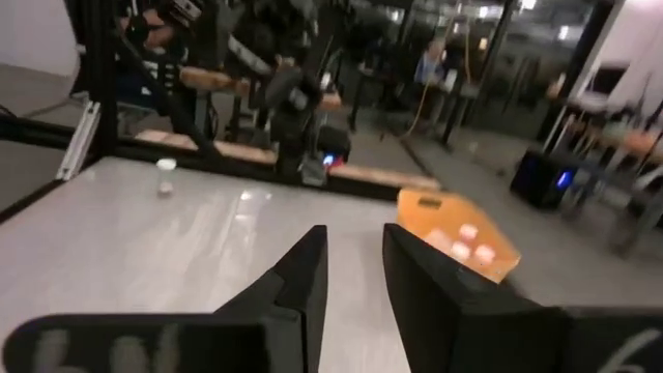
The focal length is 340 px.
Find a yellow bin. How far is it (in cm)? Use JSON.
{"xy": [438, 213], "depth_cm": 63.4}
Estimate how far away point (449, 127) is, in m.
4.122
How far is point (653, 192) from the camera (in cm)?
257.6
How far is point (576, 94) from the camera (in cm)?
372.3
